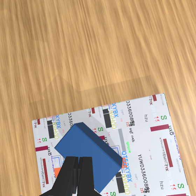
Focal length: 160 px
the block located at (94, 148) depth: 18 cm
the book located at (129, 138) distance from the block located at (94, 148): 6 cm
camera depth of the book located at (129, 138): 21 cm
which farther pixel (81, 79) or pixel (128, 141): pixel (81, 79)
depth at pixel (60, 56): 27 cm
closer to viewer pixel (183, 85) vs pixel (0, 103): pixel (183, 85)
